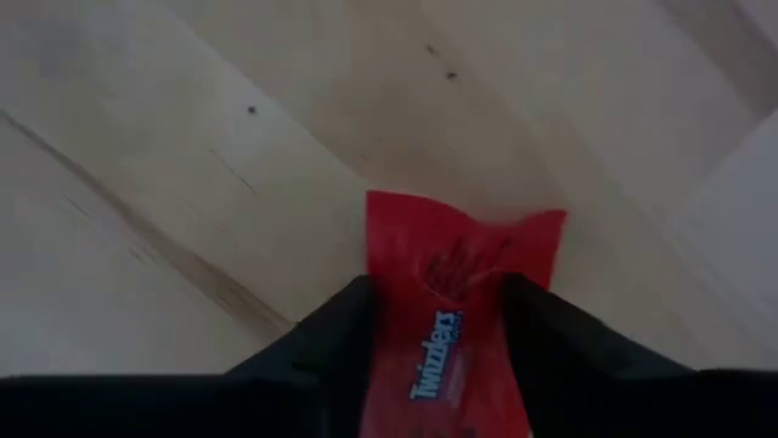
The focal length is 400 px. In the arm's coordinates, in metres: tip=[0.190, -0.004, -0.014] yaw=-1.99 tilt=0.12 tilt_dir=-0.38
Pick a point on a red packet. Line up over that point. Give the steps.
Red packet: pixel (401, 305)
Spot straight below the gripper: (430, 289)
Gap right in the image: about -0.009 m
Gap up in the image: about -0.001 m
Image right, in the arm's axes = (cos(yaw), sin(yaw)) = (cos(-1.99), sin(-1.99)) = (-0.407, -0.913)
Image up, in the arm's axes = (-sin(yaw), cos(yaw)) = (0.913, -0.407)
Move = gap right * image right + gap up * image up = -0.009 * (-0.407, -0.913) + (-0.001) * (0.913, -0.407) = (0.003, 0.009) m
Target = tip + move = (0.190, -0.004) + (0.003, 0.009) = (0.193, 0.005) m
Length of the move = sqrt(0.003^2 + 0.009^2) = 0.009 m
Lined up before moving (within 0.02 m)? 0.009 < 0.02, so yes
